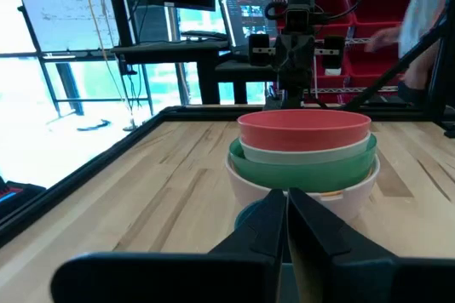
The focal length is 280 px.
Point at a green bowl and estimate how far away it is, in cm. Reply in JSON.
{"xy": [325, 177], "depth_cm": 26.5}
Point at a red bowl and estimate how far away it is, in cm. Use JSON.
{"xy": [284, 130], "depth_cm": 25.7}
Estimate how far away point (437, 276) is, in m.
0.03
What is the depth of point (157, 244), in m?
0.33
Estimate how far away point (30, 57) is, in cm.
259.7
